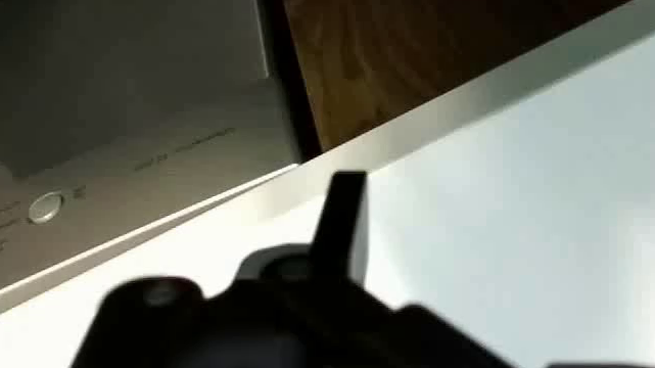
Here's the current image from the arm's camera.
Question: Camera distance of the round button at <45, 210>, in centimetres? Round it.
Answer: 46 centimetres.

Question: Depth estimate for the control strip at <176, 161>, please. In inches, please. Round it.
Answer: 18 inches.

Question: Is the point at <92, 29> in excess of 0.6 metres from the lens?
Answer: Yes.

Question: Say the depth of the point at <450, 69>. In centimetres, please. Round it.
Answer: 43 centimetres.

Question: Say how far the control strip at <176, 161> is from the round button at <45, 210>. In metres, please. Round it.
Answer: 0.08 metres.

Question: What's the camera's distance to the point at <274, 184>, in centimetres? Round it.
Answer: 40 centimetres.

